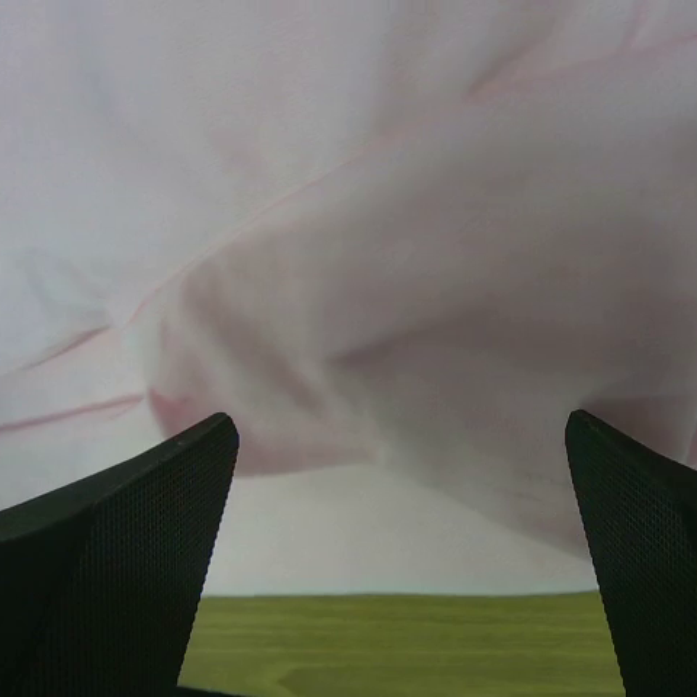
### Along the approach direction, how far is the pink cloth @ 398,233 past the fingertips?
3.8 centimetres.

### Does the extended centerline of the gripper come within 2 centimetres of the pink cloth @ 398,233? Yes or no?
No.

